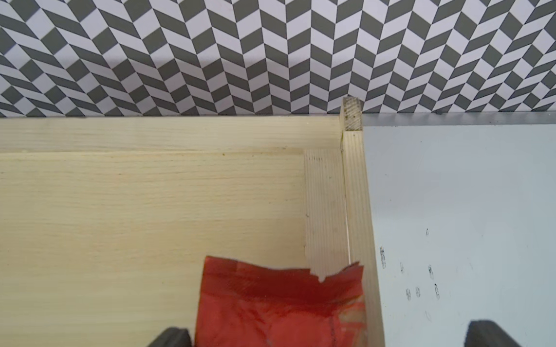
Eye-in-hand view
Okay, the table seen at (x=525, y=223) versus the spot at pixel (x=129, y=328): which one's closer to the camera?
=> Closer: the spot at pixel (x=129, y=328)
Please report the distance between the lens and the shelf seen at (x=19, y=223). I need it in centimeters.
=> It's roughly 15.3 centimeters from the lens.
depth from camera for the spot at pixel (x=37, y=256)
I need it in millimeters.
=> Depth: 147 millimeters.
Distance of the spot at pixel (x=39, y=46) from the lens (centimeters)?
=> Its depth is about 34.9 centimeters.
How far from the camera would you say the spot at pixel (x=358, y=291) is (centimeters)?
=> The spot at pixel (x=358, y=291) sits about 9.4 centimeters away.
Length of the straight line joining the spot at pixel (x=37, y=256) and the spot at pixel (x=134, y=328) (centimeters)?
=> approx 5.2 centimeters
